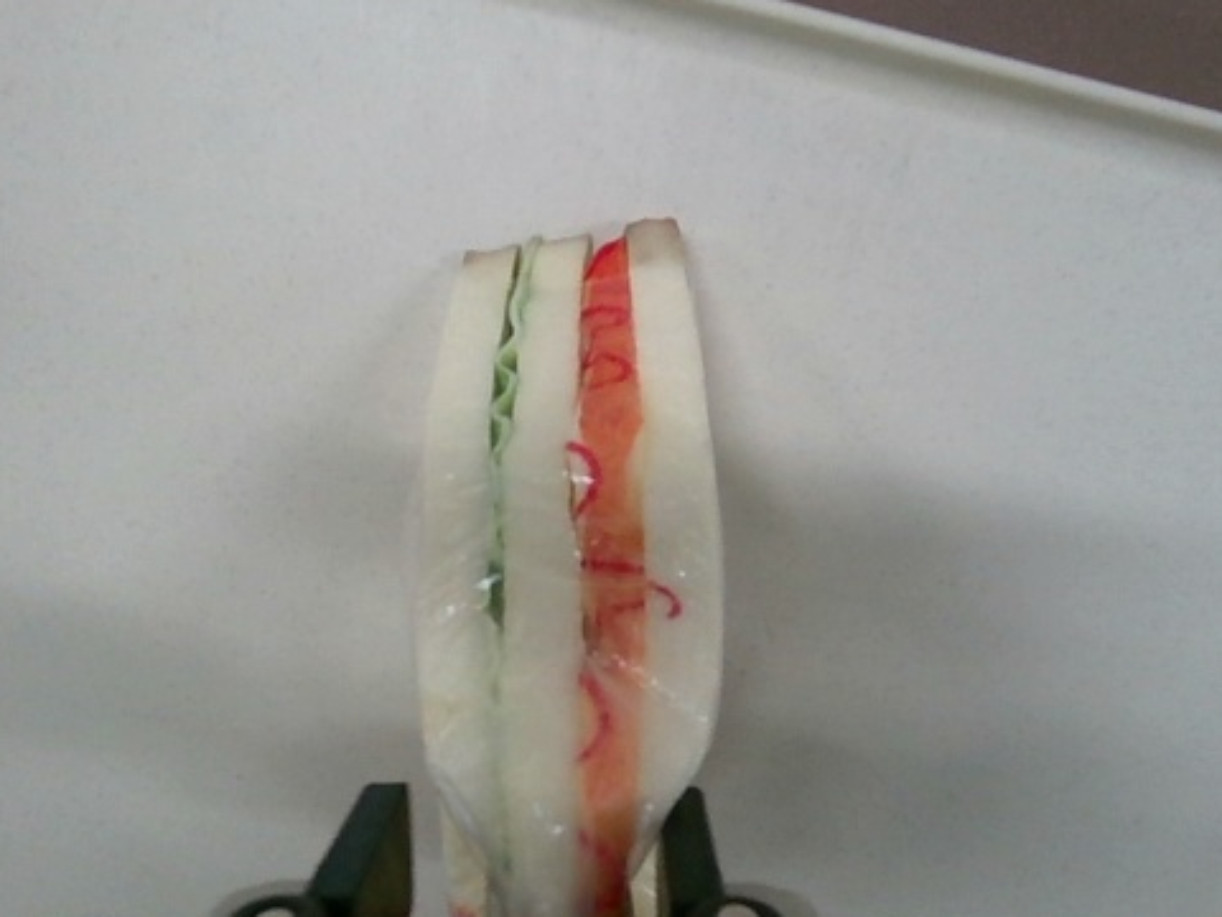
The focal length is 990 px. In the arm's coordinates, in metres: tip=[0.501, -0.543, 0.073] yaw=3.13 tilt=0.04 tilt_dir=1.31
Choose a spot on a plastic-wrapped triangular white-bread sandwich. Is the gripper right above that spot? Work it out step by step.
Plastic-wrapped triangular white-bread sandwich: pixel (566, 582)
Going straight down, the gripper lands at: (537, 834)
Offset right in the image ≈ 0.006 m
Offset up in the image ≈ 0.045 m
Image right, in the arm's axes = (cos(yaw), sin(yaw)) = (cos(3.13), sin(3.13)) = (-1.000, 0.012)
Image up, in the arm's axes = (-sin(yaw), cos(yaw)) = (-0.012, -1.000)
Move = offset right × image right + offset up × image up = 0.006 × (-1.000, 0.012) + 0.045 × (-0.012, -1.000) = (-0.007, -0.045) m
Target = tip + move = (0.501, -0.543) + (-0.007, -0.045) = (0.494, -0.588) m
Length of the move = √((-0.007)² + (-0.045)²) = 0.046 m
Lined up (within 0.02 m)? 0.046 ≥ 0.02, so no
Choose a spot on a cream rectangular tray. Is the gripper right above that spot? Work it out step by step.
Cream rectangular tray: pixel (1060, 403)
Going straight down, the gripper lands at: (537, 834)
Offset right in the image ≈ 0.111 m
Offset up in the image ≈ 0.064 m
Image right, in the arm's axes = (cos(yaw), sin(yaw)) = (cos(3.13), sin(3.13)) = (-1.000, 0.012)
Image up, in the arm's axes = (-sin(yaw), cos(yaw)) = (-0.012, -1.000)
Move = offset right × image right + offset up × image up = 0.111 × (-1.000, 0.012) + 0.064 × (-0.012, -1.000) = (-0.112, -0.063) m
Target = tip + move = (0.501, -0.543) + (-0.112, -0.063) = (0.389, -0.606) m
Length of the move = √((-0.112)² + (-0.063)²) = 0.129 m
Lined up (within 0.02 m)? 0.129 ≥ 0.02, so no
